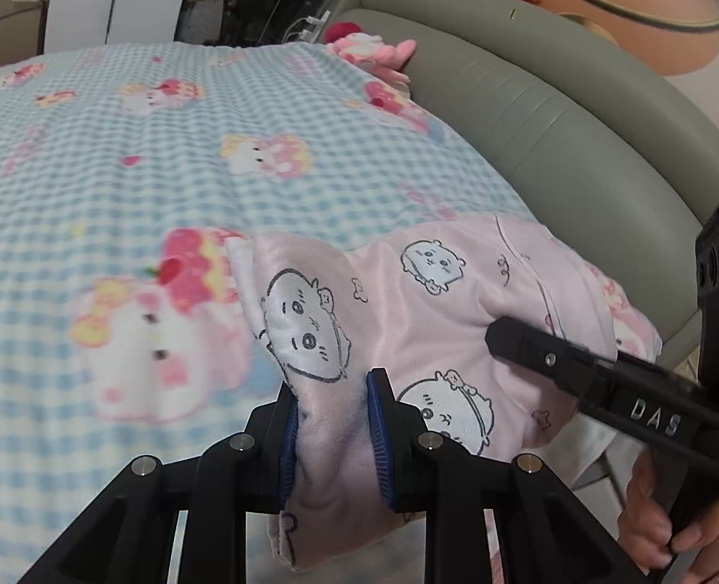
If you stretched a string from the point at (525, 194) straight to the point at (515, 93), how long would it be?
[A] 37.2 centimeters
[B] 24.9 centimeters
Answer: B
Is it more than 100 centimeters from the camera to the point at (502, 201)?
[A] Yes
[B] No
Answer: B
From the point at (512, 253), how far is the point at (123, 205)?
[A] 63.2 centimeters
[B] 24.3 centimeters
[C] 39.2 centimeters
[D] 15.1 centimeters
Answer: C
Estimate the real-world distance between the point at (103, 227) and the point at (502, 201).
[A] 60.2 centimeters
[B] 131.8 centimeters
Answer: A
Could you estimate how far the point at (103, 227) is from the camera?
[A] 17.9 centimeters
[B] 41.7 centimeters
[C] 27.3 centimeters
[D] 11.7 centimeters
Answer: C
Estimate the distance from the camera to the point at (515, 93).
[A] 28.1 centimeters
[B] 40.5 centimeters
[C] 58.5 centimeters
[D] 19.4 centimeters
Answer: C
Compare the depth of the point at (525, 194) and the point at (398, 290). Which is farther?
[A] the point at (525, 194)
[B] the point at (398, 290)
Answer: A
